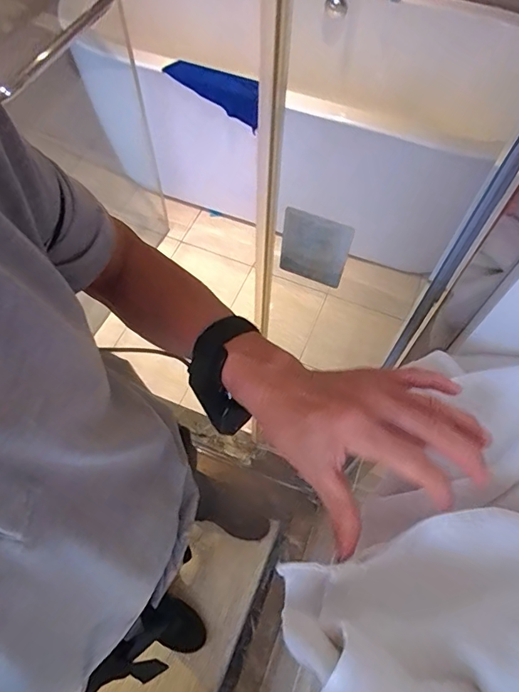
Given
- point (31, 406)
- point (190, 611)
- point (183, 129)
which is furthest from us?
point (183, 129)

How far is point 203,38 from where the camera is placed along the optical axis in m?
1.376

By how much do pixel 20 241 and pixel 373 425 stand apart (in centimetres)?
23.5

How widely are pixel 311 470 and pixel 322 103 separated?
1.164m

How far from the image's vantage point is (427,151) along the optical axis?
120.9cm

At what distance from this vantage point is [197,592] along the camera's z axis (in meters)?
1.217

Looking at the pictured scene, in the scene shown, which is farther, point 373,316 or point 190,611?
point 373,316

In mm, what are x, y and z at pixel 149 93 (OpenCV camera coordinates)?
(-291, -667, 1242)

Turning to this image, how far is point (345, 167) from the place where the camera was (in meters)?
1.420

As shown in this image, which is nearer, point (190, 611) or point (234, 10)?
point (190, 611)

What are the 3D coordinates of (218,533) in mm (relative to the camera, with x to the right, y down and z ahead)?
(-110, 504, 1262)

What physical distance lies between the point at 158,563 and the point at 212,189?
124.0cm

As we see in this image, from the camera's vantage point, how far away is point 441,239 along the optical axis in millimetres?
1400

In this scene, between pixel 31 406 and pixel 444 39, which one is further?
pixel 444 39

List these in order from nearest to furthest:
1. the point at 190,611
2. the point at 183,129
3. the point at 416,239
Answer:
1. the point at 190,611
2. the point at 183,129
3. the point at 416,239

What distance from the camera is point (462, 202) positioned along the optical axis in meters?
1.261

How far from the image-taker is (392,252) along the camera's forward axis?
60.69 inches

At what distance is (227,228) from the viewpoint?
5.396ft

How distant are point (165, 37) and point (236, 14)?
217 millimetres

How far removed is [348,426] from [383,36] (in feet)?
4.874

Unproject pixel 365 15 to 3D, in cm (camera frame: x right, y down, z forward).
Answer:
(30.8, -96.5, 137.2)

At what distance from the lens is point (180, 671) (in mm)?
1127

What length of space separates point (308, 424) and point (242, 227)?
1.394 meters
